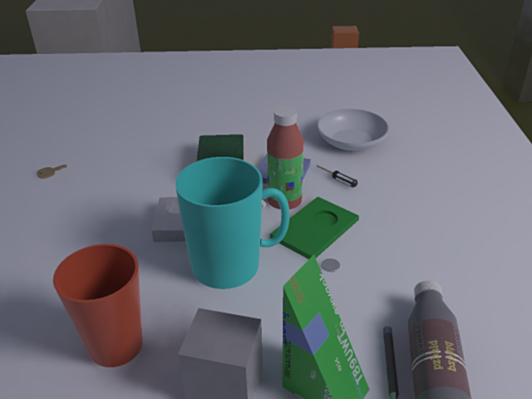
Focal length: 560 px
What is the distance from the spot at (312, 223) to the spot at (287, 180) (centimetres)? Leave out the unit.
7
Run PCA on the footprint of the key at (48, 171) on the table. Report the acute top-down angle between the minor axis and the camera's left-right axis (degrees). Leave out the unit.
55
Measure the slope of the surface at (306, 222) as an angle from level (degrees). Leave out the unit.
0
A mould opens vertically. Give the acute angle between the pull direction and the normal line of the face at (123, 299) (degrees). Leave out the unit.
84
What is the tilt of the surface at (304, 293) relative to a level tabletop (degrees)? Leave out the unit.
63
